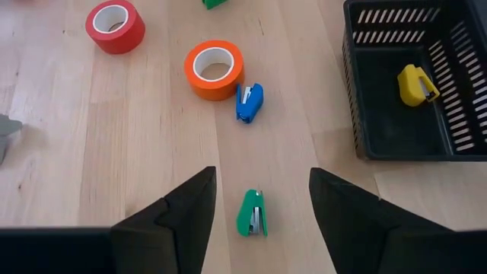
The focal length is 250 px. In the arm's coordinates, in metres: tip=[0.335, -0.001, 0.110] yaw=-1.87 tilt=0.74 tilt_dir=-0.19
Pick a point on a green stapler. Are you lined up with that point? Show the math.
Green stapler: at (253, 213)
Going straight down, the gripper lands at: (267, 206)
Gap right in the picture ~ -0.012 m
Gap up in the picture ~ -0.007 m
Picture right, in the arm's axes = (cos(yaw), sin(yaw)) = (cos(-1.87), sin(-1.87)) = (-0.295, -0.956)
Picture up, in the arm's axes = (-sin(yaw), cos(yaw)) = (0.956, -0.295)
Move = gap right * picture right + gap up * picture up = -0.012 * (-0.295, -0.956) + (-0.007) * (0.956, -0.295) = (-0.003, 0.014) m
New position = tip + move = (0.335, -0.001) + (-0.003, 0.014) = (0.332, 0.013) m
Length of the move = sqrt((-0.003)**2 + 0.014**2) = 0.014 m
Lined up (within 0.02 m)? 0.014 < 0.02, so yes
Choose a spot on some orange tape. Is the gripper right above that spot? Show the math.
Orange tape: at (214, 68)
Going straight down, the gripper lands at: (267, 206)
Gap right in the picture ~ -0.054 m
Gap up in the picture ~ 0.149 m
Picture right, in the arm's axes = (cos(yaw), sin(yaw)) = (cos(-1.87), sin(-1.87)) = (-0.295, -0.956)
Picture up, in the arm's axes = (-sin(yaw), cos(yaw)) = (0.956, -0.295)
Move = gap right * picture right + gap up * picture up = -0.054 * (-0.295, -0.956) + 0.149 * (0.956, -0.295) = (0.158, 0.008) m
New position = tip + move = (0.335, -0.001) + (0.158, 0.008) = (0.493, 0.007) m
Length of the move = sqrt(0.158**2 + 0.008**2) = 0.158 m
Lined up (within 0.02 m)? 0.158 >= 0.02, so no
